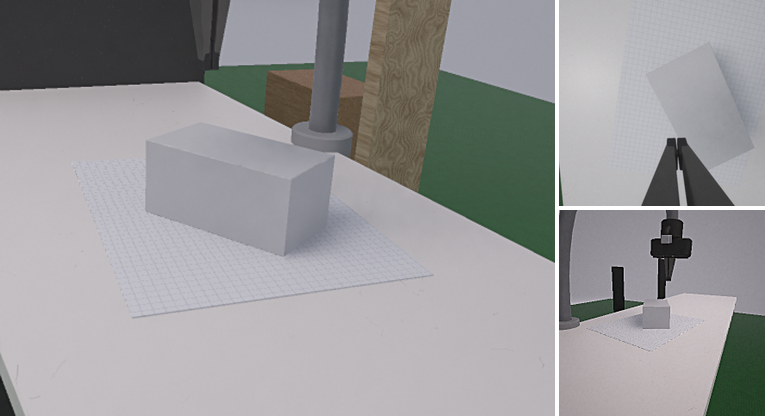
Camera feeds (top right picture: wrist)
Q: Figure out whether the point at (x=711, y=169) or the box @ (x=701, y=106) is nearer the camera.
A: The box @ (x=701, y=106), it seems.
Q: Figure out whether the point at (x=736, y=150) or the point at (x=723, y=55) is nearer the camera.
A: The point at (x=736, y=150), it seems.
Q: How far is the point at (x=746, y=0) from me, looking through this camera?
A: About 25.0 cm.
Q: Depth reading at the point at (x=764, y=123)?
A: Maybe 28.6 cm.
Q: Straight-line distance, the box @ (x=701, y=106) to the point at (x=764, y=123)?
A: approx 17.7 cm
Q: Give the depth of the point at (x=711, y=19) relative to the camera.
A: Around 25.6 cm.
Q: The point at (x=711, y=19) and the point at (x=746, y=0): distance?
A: Around 6.7 cm, point to point.
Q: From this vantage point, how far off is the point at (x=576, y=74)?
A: It's about 27.6 cm away.
